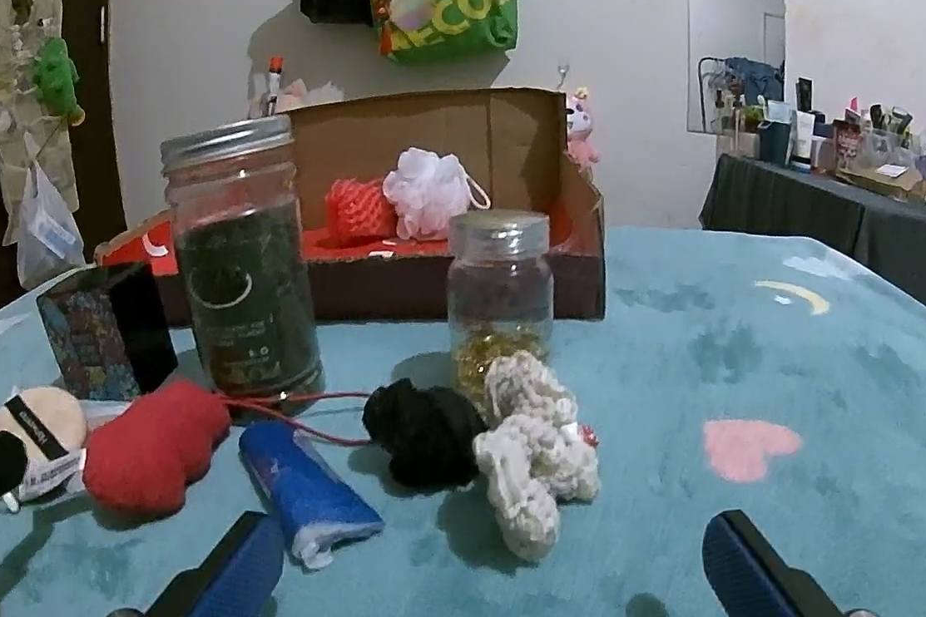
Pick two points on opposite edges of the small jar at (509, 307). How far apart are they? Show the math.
True span: about 4.2 cm
Edge pixels: (448, 309), (552, 307)
Span in pixels = sqrt((552 - 448)^2 + (309 - 307)^2) = 104 px
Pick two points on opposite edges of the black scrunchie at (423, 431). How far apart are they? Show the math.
True span: about 3.5 cm
Edge pixels: (410, 488), (432, 386)
Span in pixels = sqrt((432 - 410)^2 + (488 - 386)^2) = 104 px
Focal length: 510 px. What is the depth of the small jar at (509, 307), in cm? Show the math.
Depth = focal length * true span / span in pixels = 510 * 4.2 / 104 = 20.6 cm
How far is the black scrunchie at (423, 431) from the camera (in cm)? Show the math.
Depth = focal length * true span / span in pixels = 510 * 3.5 / 104 = 17.2 cm
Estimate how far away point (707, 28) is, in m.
1.018
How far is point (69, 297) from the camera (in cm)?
19.5
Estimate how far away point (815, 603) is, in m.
0.067
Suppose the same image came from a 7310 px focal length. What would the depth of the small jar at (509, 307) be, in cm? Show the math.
Depth = focal length * true span / span in pixels = 7310 * 4.2 / 104 = 295.2 cm
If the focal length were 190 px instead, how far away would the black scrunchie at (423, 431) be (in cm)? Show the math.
Depth = focal length * true span / span in pixels = 190 * 3.5 / 104 = 6.4 cm
